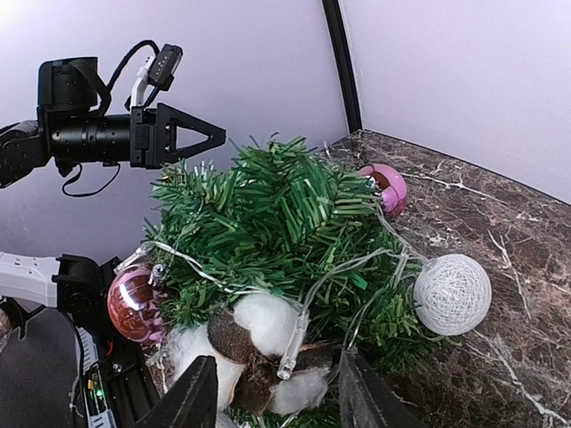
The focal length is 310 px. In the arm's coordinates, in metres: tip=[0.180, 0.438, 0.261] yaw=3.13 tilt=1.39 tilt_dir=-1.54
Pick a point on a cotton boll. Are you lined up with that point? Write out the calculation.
Cotton boll: at (260, 312)
Where the gripper would land if lowered vertically: (295, 398)
Error right in the image ≈ -0.007 m
Error up in the image ≈ 0.028 m
Image right, in the arm's axes = (cos(yaw), sin(yaw)) = (cos(3.13), sin(3.13)) = (-1.000, 0.012)
Image up, in the arm's axes = (-sin(yaw), cos(yaw)) = (-0.012, -1.000)
Move = error right × image right + error up × image up = -0.007 × (-1.000, 0.012) + 0.028 × (-0.012, -1.000) = (0.007, -0.028) m
Target = tip + move = (0.180, 0.438) + (0.007, -0.028) = (0.187, 0.410) m
Length of the move = √(0.007² + (-0.028)²) = 0.029 m
Lined up (within 0.02 m)? 0.029 ≥ 0.02, so no
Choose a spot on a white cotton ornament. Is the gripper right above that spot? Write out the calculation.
White cotton ornament: at (189, 343)
Where the gripper would land if lowered vertically: (295, 398)
Error right in the image ≈ -0.043 m
Error up in the image ≈ 0.022 m
Image right, in the arm's axes = (cos(yaw), sin(yaw)) = (cos(3.13), sin(3.13)) = (-1.000, 0.012)
Image up, in the arm's axes = (-sin(yaw), cos(yaw)) = (-0.012, -1.000)
Move = error right × image right + error up × image up = -0.043 × (-1.000, 0.012) + 0.022 × (-0.012, -1.000) = (0.043, -0.023) m
Target = tip + move = (0.180, 0.438) + (0.043, -0.023) = (0.223, 0.415) m
Length of the move = √(0.043² + (-0.023)²) = 0.049 m
Lined up (within 0.02 m)? 0.049 ≥ 0.02, so no
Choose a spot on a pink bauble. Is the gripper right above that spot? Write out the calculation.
Pink bauble: at (391, 183)
Where the gripper would land if lowered vertically: (295, 398)
Error right in the image ≈ 0.080 m
Error up in the image ≈ 0.145 m
Image right, in the arm's axes = (cos(yaw), sin(yaw)) = (cos(3.13), sin(3.13)) = (-1.000, 0.012)
Image up, in the arm's axes = (-sin(yaw), cos(yaw)) = (-0.012, -1.000)
Move = error right × image right + error up × image up = 0.080 × (-1.000, 0.012) + 0.145 × (-0.012, -1.000) = (-0.082, -0.144) m
Target = tip + move = (0.180, 0.438) + (-0.082, -0.144) = (0.098, 0.294) m
Length of the move = √((-0.082)² + (-0.144)²) = 0.166 m
Lined up (within 0.02 m)? 0.166 ≥ 0.02, so no
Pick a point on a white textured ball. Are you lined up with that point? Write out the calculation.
White textured ball: at (452, 289)
Where the gripper would land if lowered vertically: (295, 398)
Error right in the image ≈ 0.087 m
Error up in the image ≈ 0.048 m
Image right, in the arm's axes = (cos(yaw), sin(yaw)) = (cos(3.13), sin(3.13)) = (-1.000, 0.012)
Image up, in the arm's axes = (-sin(yaw), cos(yaw)) = (-0.012, -1.000)
Move = error right × image right + error up × image up = 0.087 × (-1.000, 0.012) + 0.048 × (-0.012, -1.000) = (-0.088, -0.047) m
Target = tip + move = (0.180, 0.438) + (-0.088, -0.047) = (0.092, 0.391) m
Length of the move = √((-0.088)² + (-0.047)²) = 0.100 m
Lined up (within 0.02 m)? 0.100 ≥ 0.02, so no
